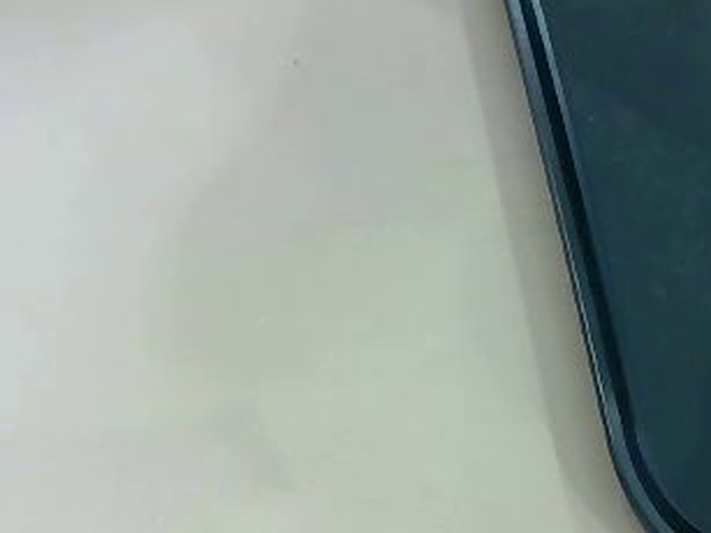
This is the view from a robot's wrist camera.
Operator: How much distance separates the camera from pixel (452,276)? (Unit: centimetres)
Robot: 27.0 centimetres
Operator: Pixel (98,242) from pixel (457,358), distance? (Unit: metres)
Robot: 0.124 metres
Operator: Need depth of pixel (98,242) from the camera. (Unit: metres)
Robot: 0.272 metres
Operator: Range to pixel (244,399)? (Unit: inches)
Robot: 10.0 inches
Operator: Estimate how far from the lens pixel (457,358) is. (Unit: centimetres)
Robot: 26.0 centimetres
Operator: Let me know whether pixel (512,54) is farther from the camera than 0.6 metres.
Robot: No
